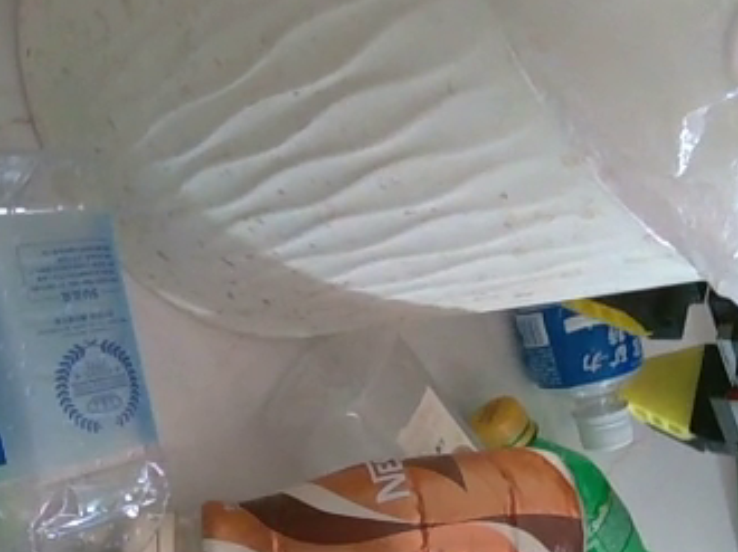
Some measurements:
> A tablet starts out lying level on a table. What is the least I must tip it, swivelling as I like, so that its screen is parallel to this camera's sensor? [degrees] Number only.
46
